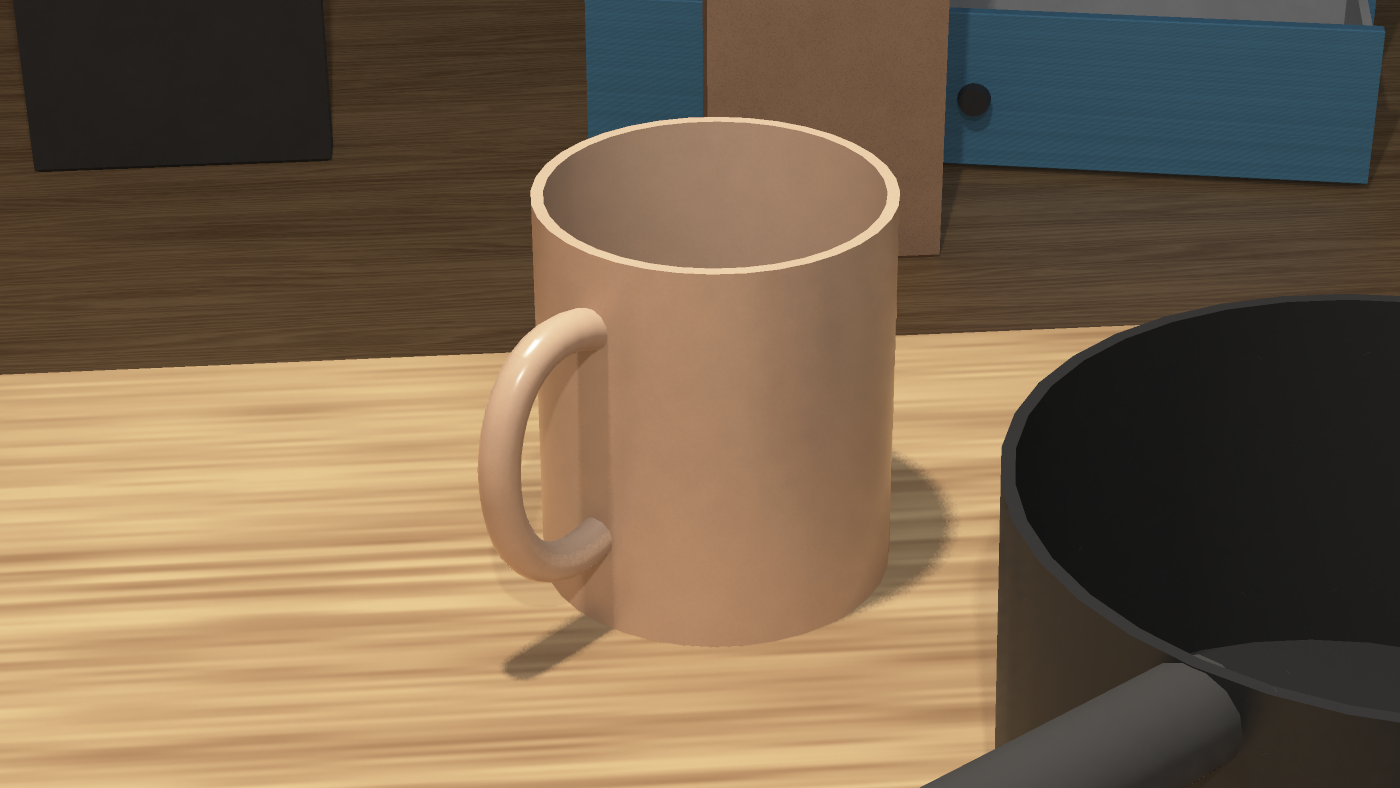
**Given 3 ft, is the mug near [704, 381] nearer the camera than that?**
yep

**Pixel [1013, 385] — depth?**
2.7 ft

**If I'm looking through this camera, how far away is pixel [448, 170]?**
8.0 ft

**Of pixel [1380, 11] and pixel [72, 339], which sits deeper in the scene?**
pixel [1380, 11]

**What's the depth of pixel [1285, 461] in this frame?**
2.2 ft

